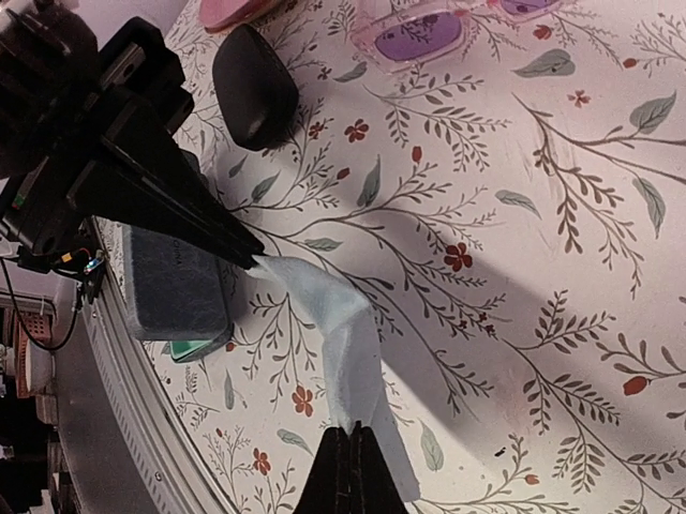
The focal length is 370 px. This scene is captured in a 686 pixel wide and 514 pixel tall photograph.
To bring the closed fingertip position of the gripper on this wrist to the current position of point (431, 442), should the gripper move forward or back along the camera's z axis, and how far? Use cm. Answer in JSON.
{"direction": "forward", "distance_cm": 6.4}

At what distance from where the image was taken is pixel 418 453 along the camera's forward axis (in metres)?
0.159

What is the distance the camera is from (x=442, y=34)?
196mm

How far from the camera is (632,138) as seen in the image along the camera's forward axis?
12.6 centimetres

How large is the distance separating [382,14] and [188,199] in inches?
8.09

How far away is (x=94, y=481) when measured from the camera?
0.410 meters

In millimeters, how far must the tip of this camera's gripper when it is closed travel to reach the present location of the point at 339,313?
45

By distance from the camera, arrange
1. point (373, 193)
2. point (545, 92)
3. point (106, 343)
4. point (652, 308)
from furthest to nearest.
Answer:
point (106, 343)
point (373, 193)
point (545, 92)
point (652, 308)

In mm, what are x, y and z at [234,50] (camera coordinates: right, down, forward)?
(-96, -178, 275)

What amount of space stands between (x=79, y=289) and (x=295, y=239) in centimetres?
53.7

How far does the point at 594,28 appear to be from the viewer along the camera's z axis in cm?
13.9

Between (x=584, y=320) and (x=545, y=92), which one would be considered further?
(x=545, y=92)

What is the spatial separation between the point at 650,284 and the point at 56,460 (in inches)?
40.22

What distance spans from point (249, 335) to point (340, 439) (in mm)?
172

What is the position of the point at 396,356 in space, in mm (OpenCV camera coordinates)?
(26, 51, 178)

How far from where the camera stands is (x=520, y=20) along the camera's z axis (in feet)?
0.544

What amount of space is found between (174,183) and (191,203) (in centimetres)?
1.0

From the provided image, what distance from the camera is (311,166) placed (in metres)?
0.237

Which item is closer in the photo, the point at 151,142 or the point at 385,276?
the point at 151,142

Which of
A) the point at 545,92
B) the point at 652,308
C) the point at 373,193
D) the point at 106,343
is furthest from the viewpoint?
the point at 106,343

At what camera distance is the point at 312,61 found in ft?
0.858

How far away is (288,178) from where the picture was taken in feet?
0.815

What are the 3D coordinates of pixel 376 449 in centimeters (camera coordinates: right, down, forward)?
(0.8, 4.6, 7.9)

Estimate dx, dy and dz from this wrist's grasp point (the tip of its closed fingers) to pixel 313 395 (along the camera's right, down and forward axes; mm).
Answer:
(-20, 30, 109)

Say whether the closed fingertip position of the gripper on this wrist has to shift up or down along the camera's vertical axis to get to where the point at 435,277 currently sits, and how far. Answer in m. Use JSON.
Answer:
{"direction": "up", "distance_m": 0.041}

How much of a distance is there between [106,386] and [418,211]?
17.76 inches

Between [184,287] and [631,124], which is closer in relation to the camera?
[631,124]
